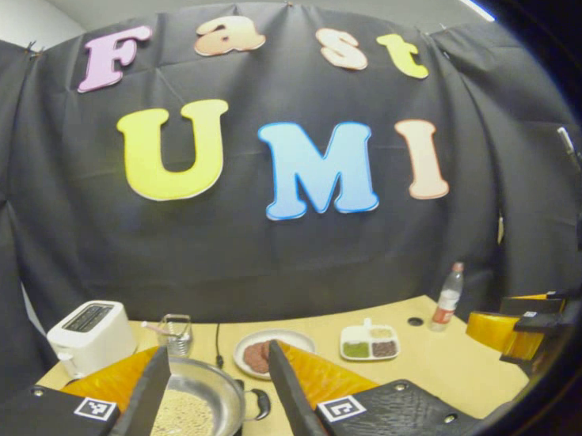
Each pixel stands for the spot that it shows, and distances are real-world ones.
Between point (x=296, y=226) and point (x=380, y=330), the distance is 0.451 m.
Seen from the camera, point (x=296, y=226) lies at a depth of 0.766 m.
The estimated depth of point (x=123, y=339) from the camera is 0.474 m.
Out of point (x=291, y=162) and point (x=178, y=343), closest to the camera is point (x=178, y=343).
